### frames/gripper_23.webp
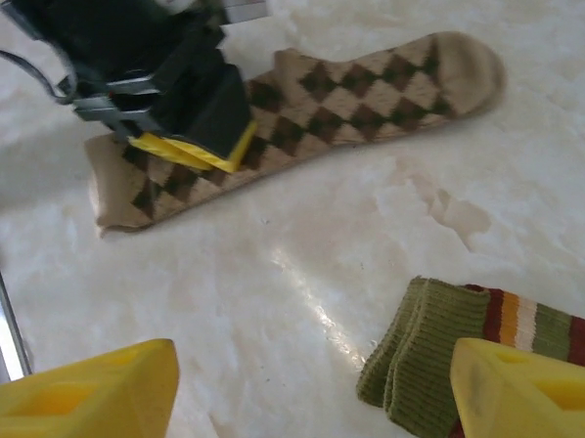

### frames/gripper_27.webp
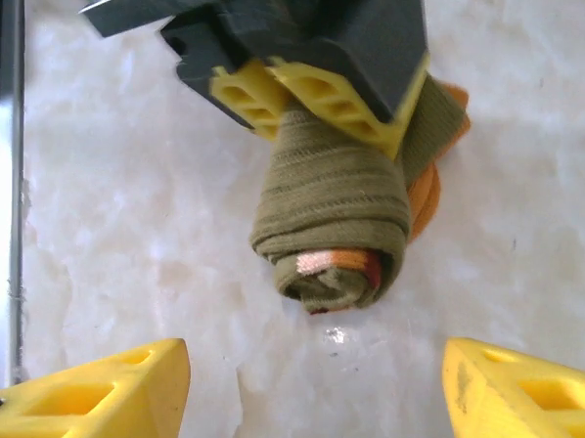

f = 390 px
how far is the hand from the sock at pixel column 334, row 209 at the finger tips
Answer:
4.5cm
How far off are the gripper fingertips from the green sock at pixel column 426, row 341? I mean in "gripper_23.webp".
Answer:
12.2cm
